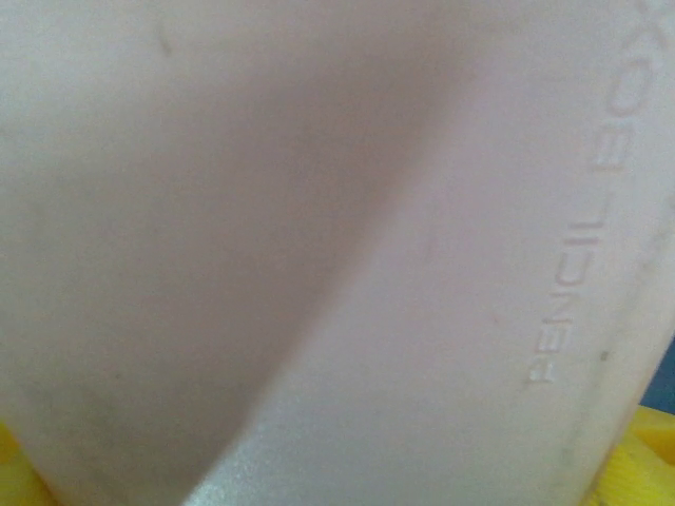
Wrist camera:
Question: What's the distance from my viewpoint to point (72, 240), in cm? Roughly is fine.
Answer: 5 cm.

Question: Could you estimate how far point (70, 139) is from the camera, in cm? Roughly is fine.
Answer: Around 5 cm.

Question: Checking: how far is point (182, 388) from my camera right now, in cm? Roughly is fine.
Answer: It's roughly 6 cm from the lens.

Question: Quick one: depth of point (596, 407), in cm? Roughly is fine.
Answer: About 6 cm.

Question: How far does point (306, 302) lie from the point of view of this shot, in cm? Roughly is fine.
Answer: The camera is 5 cm from point (306, 302).

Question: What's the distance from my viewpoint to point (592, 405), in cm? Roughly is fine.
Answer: Estimated at 6 cm.

